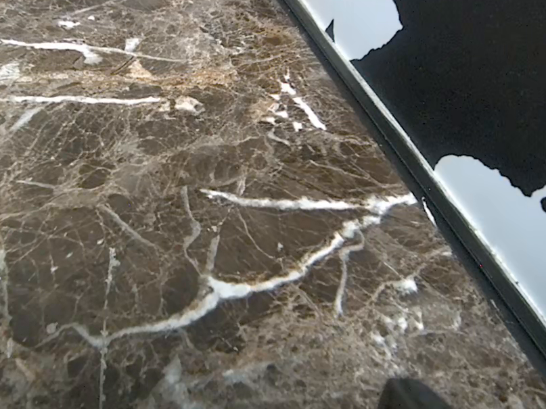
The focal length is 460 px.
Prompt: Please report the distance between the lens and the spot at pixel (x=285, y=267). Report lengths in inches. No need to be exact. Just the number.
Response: 9

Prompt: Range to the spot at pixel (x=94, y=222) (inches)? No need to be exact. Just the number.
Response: 8

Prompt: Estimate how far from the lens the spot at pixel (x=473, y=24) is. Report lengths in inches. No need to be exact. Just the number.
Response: 13

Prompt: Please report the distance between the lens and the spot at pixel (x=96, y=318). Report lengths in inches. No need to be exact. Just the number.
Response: 7

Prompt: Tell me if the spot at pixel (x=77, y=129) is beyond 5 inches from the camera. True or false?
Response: True.

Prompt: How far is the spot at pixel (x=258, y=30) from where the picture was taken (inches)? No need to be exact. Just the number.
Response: 12

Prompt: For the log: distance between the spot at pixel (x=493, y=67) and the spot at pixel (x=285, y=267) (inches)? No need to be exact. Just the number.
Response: 8

